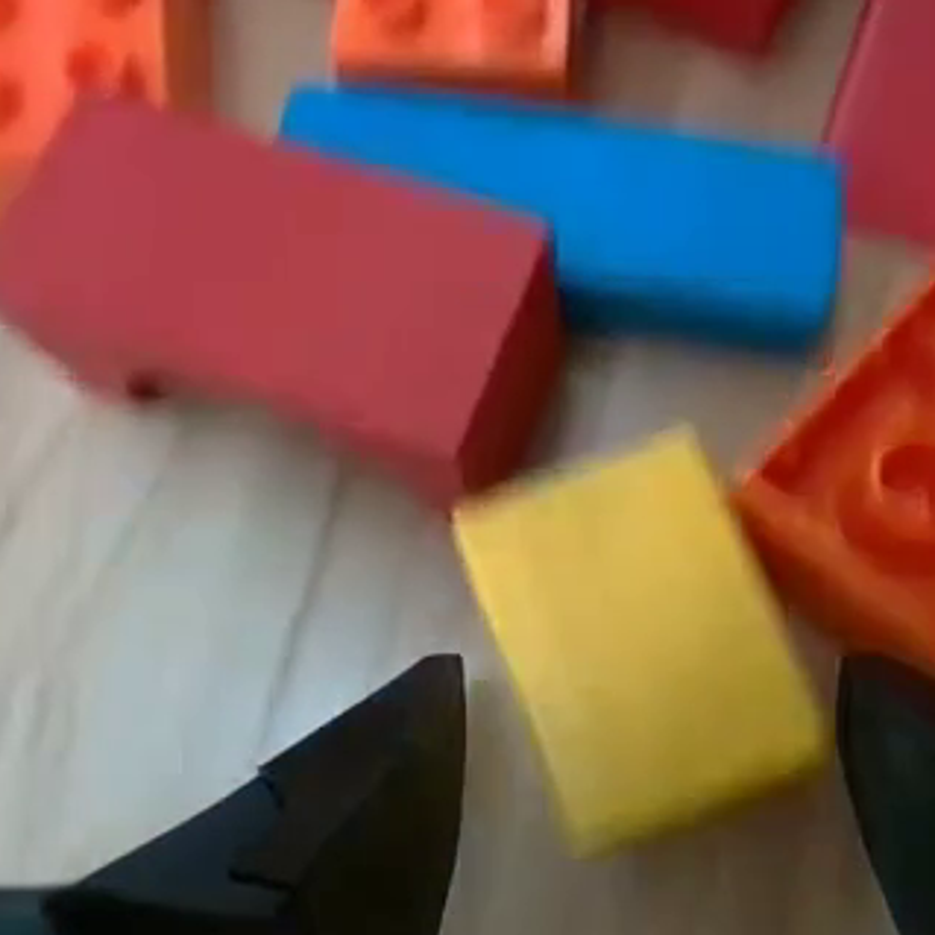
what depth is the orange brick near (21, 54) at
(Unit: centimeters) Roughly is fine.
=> 12
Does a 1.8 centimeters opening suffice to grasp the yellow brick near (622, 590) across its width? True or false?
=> False
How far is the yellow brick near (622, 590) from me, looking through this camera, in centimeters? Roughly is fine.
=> 10
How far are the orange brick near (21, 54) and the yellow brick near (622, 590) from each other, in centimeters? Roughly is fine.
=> 11
